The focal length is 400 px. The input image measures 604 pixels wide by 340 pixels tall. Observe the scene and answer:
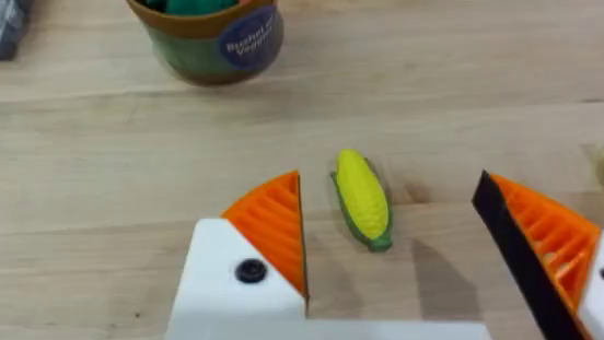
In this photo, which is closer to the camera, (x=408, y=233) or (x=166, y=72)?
(x=408, y=233)

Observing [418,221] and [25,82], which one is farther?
[25,82]

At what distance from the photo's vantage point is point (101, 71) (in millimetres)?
266

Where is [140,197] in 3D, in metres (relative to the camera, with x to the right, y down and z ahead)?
(-0.098, 0.017, 0.241)

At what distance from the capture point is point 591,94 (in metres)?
0.271

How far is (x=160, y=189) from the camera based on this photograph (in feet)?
0.796

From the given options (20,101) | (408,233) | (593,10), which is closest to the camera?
(408,233)

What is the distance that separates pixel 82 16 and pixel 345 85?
7.18 inches

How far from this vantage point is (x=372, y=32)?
0.937 feet

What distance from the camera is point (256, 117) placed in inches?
10.11

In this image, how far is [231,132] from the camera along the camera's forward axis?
0.829ft

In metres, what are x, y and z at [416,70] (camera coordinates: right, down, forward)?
(0.077, -0.067, 0.273)

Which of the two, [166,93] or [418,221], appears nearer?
[418,221]

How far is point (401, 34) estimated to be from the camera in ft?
0.929

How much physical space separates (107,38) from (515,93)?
27.8 centimetres

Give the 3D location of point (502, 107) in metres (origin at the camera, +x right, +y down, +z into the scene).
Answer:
(0.132, -0.041, 0.265)

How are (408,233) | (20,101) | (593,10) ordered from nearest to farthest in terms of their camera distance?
(408,233), (20,101), (593,10)

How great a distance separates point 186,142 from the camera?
25.0 centimetres

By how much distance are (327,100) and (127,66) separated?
0.446ft

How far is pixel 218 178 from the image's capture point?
0.806 ft

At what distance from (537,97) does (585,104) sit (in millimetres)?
31

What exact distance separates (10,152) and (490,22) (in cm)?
32.9

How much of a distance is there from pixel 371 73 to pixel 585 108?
0.142m
